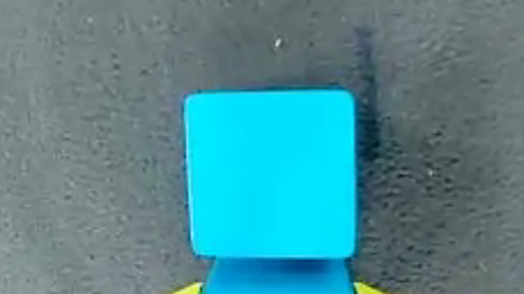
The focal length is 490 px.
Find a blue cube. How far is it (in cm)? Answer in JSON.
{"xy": [272, 155], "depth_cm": 8.3}
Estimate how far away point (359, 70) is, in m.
0.112
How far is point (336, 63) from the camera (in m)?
0.112
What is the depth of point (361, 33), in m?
0.111
